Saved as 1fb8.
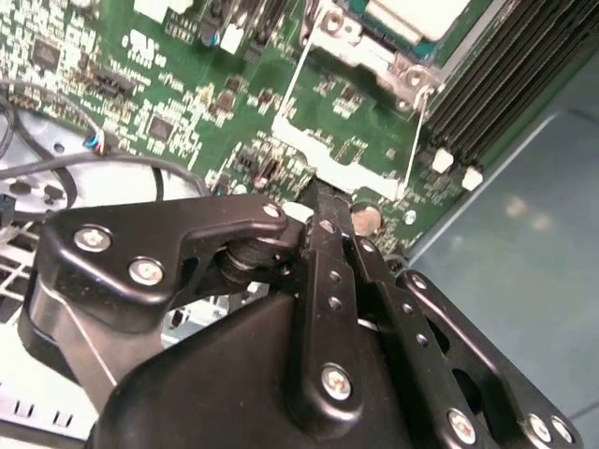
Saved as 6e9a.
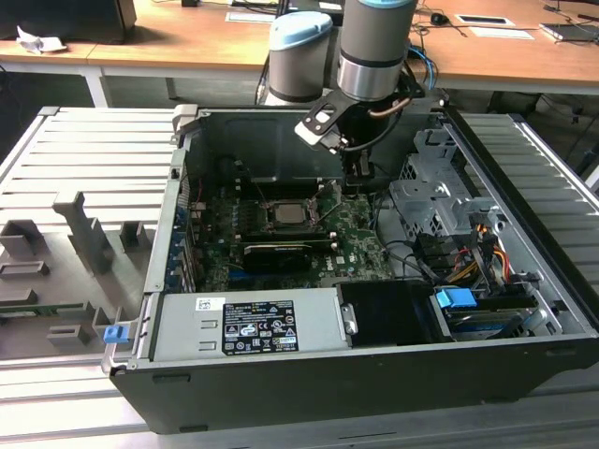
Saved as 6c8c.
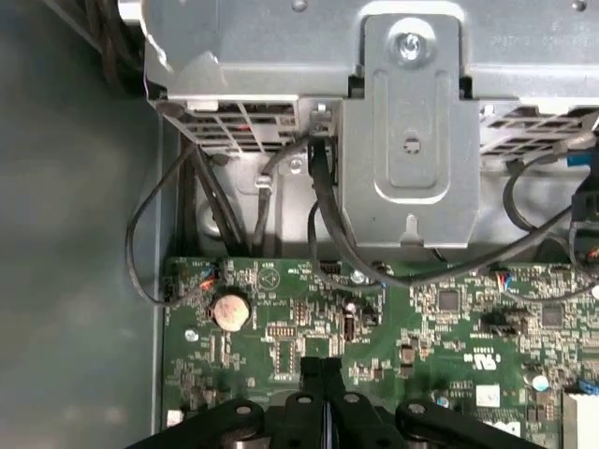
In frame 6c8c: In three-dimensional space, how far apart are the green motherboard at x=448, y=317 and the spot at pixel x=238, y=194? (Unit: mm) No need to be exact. 143 mm
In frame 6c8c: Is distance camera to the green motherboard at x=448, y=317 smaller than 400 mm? yep
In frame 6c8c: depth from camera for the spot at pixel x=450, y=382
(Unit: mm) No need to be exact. 207 mm
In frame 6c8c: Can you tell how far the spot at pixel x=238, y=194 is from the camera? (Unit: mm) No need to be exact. 231 mm
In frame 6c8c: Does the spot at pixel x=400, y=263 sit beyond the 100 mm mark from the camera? yep
